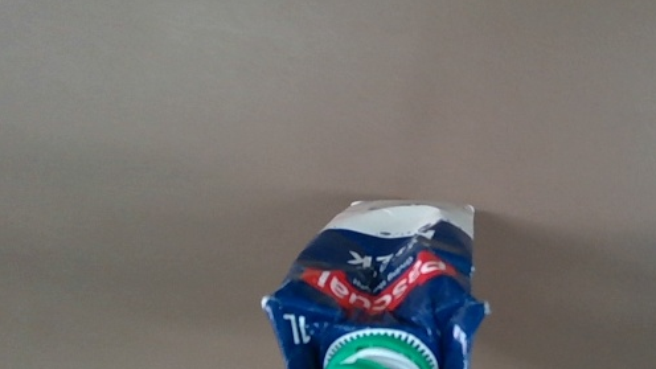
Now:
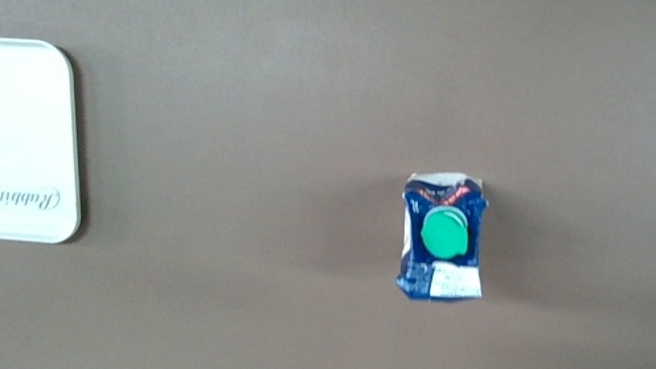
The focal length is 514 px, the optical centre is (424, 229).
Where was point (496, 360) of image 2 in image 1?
out of view
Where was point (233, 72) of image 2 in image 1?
[99, 80]
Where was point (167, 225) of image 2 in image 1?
[17, 302]
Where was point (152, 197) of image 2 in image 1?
out of view
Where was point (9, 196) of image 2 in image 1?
out of view
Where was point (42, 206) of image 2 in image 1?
out of view
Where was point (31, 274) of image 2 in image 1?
out of view
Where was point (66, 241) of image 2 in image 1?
out of view
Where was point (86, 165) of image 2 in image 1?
out of view
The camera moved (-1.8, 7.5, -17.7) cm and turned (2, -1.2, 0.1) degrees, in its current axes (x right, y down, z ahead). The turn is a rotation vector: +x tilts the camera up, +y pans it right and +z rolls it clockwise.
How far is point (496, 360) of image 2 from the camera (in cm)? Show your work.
Same point in image 1: out of view, so can't triangulate
Depth by eye: about 57.0 cm
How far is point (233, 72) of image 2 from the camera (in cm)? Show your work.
Same point in image 1: (99, 80)
Lens distortion: small
With the camera's turn undone = (99, 80) rotated by (-2, 1.2, -0.1) degrees = (117, 102)
Shift in x = 117 - 233 = -116 px
Pixels from centre = 117 - 424 = -307 px
Depth = (focal length * move right - pixels from centre * move ahead) / shift = (514 * (-1.8) - (-307) * (-17.7)) / (-116) = (-925.2 - 5433.9) / (-116) = -6359.1 / (-116) = 54.8 cm
